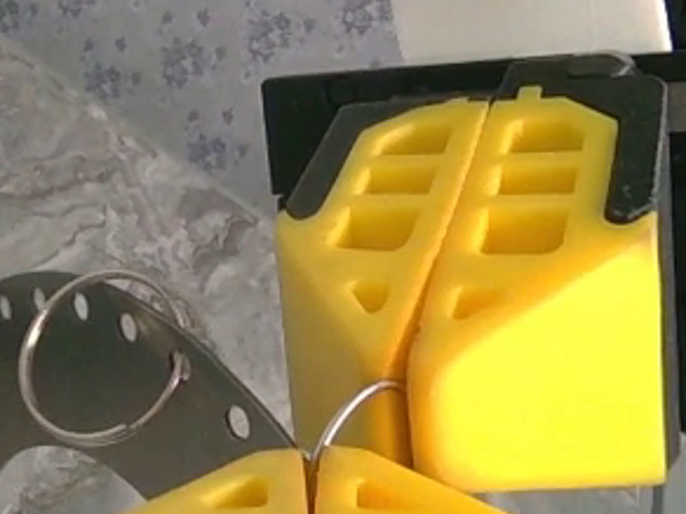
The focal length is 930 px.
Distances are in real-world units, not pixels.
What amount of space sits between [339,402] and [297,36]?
2.139ft

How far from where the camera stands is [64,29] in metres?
0.803

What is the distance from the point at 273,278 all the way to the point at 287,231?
0.548 metres

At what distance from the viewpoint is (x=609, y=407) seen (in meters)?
0.111

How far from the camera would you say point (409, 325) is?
107 mm

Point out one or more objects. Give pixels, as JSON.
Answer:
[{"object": "keyring", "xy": [31, 402]}]

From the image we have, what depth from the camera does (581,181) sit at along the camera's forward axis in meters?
0.123

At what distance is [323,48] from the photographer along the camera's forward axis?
0.730 m

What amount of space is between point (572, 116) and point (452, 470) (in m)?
0.061

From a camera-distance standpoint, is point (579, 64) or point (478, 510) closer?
point (478, 510)

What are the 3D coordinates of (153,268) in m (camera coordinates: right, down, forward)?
(-0.127, 0.007, 0.617)

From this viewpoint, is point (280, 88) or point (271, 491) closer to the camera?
point (271, 491)

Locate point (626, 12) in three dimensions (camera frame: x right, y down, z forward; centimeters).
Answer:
(5.1, -4.5, 16.7)

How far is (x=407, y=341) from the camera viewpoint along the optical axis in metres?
0.106

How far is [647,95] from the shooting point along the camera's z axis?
14.0 cm

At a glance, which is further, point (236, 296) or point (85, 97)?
point (85, 97)

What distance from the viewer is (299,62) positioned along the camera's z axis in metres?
0.742

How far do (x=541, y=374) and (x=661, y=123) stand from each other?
1.86 inches
